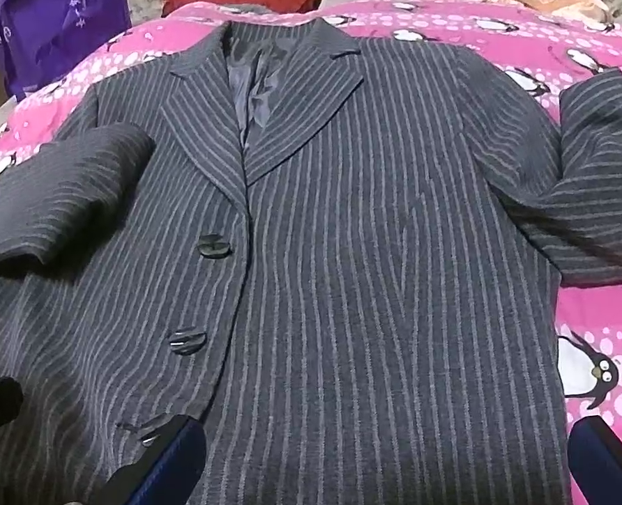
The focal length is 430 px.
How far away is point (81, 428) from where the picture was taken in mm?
189

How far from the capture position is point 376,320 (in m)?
0.225

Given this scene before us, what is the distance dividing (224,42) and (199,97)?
0.073 m

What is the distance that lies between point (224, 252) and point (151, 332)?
0.068m

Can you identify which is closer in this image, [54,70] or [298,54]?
[298,54]

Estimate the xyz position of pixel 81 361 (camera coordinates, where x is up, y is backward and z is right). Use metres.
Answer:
(-0.062, -0.232, -0.143)

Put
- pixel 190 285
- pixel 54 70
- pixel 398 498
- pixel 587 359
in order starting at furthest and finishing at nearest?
pixel 54 70 → pixel 190 285 → pixel 587 359 → pixel 398 498

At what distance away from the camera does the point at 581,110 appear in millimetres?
237

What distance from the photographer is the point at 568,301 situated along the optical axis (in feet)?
0.761

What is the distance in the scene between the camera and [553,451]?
15.6 centimetres

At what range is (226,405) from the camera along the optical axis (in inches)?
7.85

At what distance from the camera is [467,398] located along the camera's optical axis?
187 millimetres

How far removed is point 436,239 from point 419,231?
0.042ft

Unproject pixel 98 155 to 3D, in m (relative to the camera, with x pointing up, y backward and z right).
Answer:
(0.081, -0.317, -0.175)

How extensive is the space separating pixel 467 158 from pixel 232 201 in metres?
0.165

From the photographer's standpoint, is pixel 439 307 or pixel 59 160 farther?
pixel 59 160

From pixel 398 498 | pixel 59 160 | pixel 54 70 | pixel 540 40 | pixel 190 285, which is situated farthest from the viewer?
pixel 54 70

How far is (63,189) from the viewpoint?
0.283m

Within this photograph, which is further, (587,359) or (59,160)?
(59,160)

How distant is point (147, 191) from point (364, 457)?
0.268 metres

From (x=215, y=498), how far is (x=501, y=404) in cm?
13.9

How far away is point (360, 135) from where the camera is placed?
329 millimetres

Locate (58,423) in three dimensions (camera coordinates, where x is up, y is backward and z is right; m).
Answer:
(-0.085, -0.188, -0.138)
